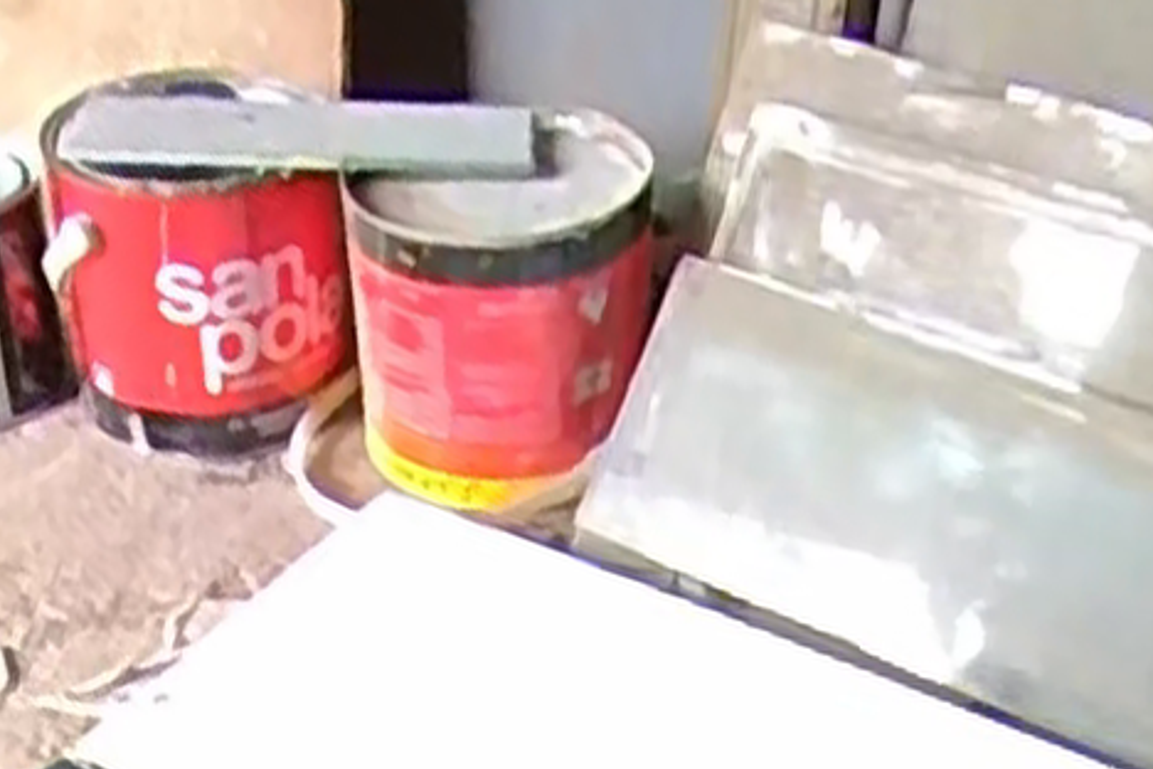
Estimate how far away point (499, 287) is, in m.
0.84
